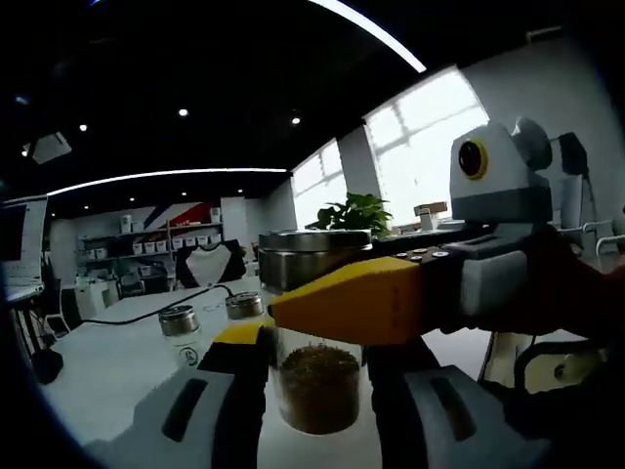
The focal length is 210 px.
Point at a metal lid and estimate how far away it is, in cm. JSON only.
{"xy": [303, 239], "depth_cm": 7.9}
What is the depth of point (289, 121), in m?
2.980
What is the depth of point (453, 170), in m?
0.116
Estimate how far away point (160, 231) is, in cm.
384.3
